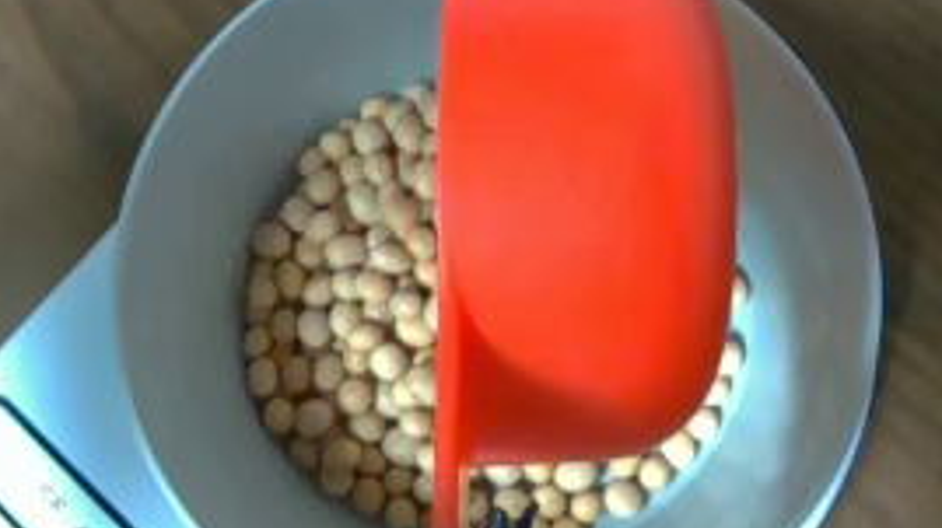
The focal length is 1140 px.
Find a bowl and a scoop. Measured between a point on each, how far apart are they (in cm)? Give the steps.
Bowl: pixel (327, 40), depth ≈ 20.1 cm
Scoop: pixel (586, 169), depth ≈ 9.5 cm
Offset in the image plane ≈ 4.3 cm
Depth offset = 20.1 − 9.5 = 10.6 cm
Total distance = √(offset in the image plane² + depth offset²) = √(4.3² + 10.6²) = 11.4 cm
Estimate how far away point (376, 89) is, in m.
0.22
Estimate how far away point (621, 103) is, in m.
0.10
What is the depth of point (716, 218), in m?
0.10
